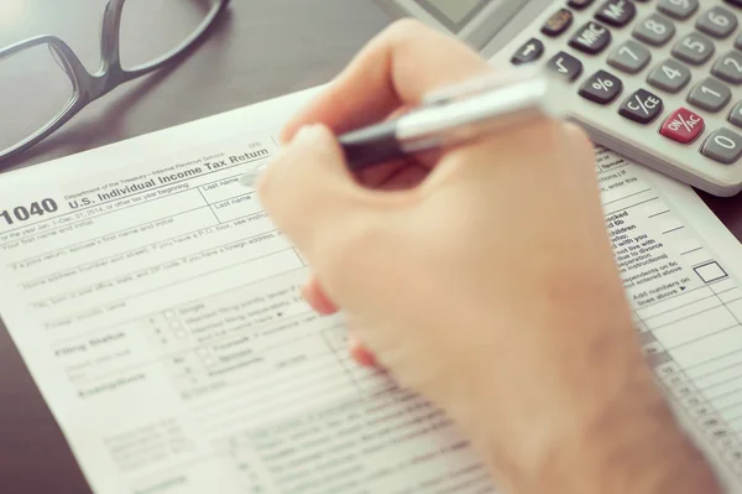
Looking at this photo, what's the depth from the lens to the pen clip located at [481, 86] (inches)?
16.9 inches
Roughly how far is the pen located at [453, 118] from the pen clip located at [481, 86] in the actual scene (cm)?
1.6 centimetres
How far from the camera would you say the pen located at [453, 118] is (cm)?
42.4 centimetres
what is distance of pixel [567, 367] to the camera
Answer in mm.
425 millimetres
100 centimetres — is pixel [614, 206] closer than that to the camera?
yep
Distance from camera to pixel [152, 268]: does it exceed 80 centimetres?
nope
